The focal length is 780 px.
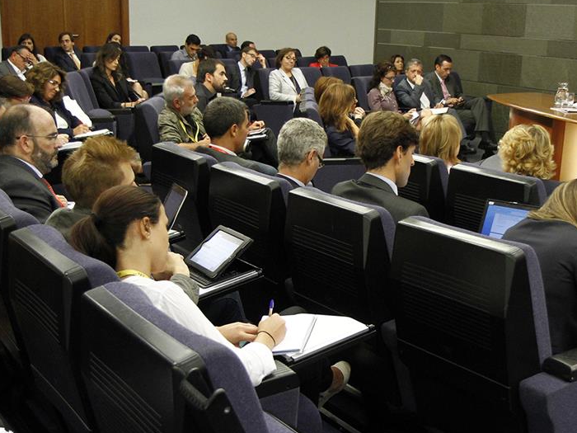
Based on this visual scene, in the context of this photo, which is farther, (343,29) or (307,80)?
(343,29)

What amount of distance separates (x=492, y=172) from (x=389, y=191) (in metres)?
0.56

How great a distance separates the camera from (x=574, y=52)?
9.12m

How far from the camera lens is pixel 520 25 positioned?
9894 millimetres

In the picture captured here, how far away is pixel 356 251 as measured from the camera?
2519 millimetres

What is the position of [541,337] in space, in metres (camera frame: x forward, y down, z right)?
(2.13, 0.34, 0.71)

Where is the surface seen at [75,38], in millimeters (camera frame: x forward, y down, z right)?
(11827, -2596, -3098)

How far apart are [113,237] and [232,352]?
0.83m

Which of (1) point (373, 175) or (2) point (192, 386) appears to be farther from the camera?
(1) point (373, 175)

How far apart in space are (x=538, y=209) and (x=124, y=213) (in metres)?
1.34

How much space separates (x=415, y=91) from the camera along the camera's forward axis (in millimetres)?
8660

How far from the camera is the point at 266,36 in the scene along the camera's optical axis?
12.9 m

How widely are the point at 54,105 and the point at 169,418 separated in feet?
16.1

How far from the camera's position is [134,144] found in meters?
6.22

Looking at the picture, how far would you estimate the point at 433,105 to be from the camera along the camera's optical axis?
29.2 ft

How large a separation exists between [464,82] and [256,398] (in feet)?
33.1

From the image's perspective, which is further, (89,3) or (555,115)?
(89,3)

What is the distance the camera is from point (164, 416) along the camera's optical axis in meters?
1.43

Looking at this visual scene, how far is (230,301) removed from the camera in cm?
300

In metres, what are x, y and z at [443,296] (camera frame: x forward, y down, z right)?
(2.24, 0.23, 0.45)

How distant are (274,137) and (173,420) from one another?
15.6 ft

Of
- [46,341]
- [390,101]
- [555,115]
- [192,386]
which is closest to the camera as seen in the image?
[192,386]

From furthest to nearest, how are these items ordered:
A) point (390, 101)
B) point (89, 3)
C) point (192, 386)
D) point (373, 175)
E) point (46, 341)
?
point (89, 3), point (390, 101), point (373, 175), point (46, 341), point (192, 386)
